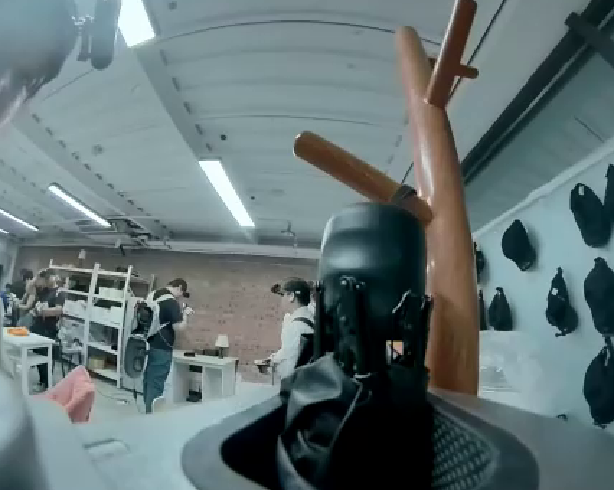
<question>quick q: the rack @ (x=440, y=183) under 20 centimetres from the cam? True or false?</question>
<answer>true</answer>
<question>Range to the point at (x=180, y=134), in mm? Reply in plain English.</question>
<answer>The distance between the lens and the point at (x=180, y=134) is 1666 millimetres.</answer>
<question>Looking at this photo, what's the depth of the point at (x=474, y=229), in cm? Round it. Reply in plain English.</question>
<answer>Looking through the camera, the point at (x=474, y=229) is about 128 centimetres away.</answer>
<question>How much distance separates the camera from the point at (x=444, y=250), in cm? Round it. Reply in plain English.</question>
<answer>The camera is separated from the point at (x=444, y=250) by 10 centimetres.</answer>
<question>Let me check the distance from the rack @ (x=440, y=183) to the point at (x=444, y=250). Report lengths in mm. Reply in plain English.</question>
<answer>A string stretched from the rack @ (x=440, y=183) to the point at (x=444, y=250) would measure 42 millimetres.</answer>
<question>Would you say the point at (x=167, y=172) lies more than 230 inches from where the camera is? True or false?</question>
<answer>false</answer>
